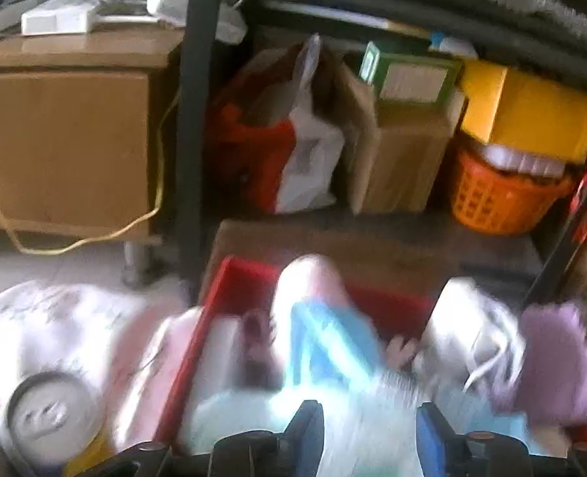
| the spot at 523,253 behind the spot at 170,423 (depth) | 47.5 cm |
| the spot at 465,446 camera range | 9.3 cm |
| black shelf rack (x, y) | 194,123 |
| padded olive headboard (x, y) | Not visible |
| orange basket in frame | YES |
